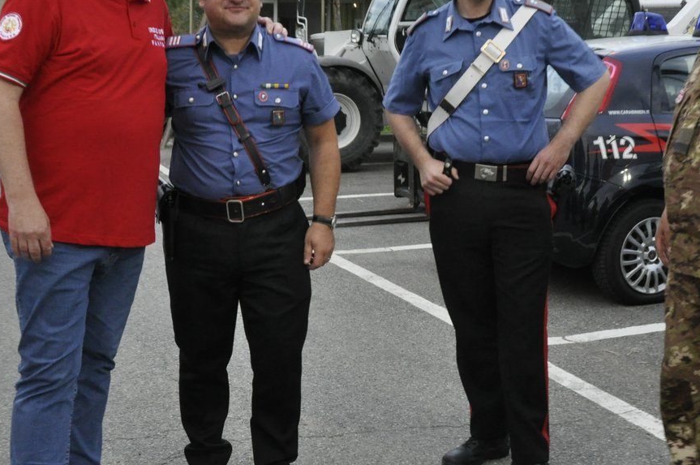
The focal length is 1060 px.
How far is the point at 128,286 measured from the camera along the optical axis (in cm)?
344

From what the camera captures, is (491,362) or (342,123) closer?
(491,362)

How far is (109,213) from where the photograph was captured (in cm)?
320

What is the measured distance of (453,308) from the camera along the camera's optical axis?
13.4 feet

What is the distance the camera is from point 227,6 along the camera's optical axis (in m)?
3.45

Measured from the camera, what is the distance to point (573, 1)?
1238 centimetres

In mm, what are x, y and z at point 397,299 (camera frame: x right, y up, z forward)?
(304, -425, 6734)

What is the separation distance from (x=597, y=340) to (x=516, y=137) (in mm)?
2313

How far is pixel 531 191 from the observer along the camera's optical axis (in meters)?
3.85

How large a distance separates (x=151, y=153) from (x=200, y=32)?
551 millimetres

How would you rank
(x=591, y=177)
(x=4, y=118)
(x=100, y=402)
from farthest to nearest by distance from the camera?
(x=591, y=177), (x=100, y=402), (x=4, y=118)

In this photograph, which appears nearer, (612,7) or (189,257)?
(189,257)

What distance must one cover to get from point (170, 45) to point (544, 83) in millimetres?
1408

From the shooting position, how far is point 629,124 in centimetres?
630

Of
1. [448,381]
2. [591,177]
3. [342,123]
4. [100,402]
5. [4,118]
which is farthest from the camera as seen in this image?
[342,123]

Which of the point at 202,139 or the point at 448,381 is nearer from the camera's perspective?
the point at 202,139

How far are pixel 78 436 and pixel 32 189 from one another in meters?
0.92

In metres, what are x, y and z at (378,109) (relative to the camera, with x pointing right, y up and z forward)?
(0.34, 1.45, 12.52)

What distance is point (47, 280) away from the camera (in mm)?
3130

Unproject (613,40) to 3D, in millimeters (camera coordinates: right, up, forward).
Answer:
(1804, 1310, 7182)

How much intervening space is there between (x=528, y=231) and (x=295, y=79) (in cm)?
100

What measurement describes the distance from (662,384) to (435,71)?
1396 millimetres

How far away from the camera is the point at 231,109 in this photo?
3.50 m
